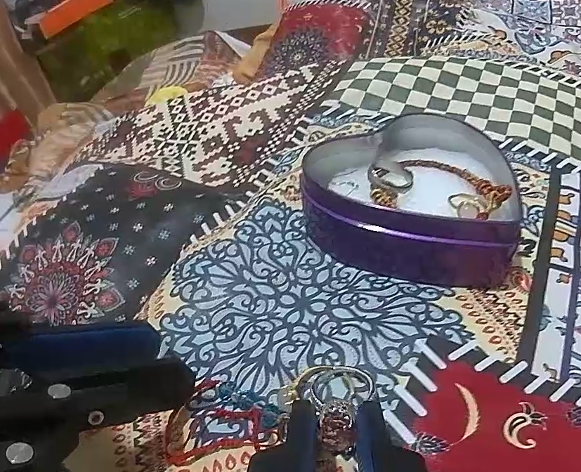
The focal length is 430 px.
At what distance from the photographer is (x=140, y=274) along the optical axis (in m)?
0.235

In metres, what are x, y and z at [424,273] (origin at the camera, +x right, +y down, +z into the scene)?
(0.056, 0.015, 0.175)

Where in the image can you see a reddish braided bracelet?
(473, 173)

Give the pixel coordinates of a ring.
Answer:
[389, 175]

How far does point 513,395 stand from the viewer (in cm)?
12.7

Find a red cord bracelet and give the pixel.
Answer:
[216,427]

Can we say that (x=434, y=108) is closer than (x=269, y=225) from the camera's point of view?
No

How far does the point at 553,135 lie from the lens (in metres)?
0.246

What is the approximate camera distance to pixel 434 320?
0.155m

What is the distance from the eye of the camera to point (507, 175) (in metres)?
0.181

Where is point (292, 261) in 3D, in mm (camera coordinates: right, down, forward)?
(1, 11, 193)

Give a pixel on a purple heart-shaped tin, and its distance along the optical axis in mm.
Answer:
[412, 237], 165 mm

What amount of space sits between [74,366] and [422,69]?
0.303 m

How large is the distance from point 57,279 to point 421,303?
21.2 centimetres

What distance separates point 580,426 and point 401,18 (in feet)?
2.055

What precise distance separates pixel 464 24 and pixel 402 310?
0.545m

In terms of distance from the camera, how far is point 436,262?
6.70 inches

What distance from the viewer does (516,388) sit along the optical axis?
12.9cm

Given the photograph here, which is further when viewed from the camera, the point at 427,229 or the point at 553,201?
the point at 553,201

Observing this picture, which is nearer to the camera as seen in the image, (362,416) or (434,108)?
(362,416)

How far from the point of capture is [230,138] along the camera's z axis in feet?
1.082
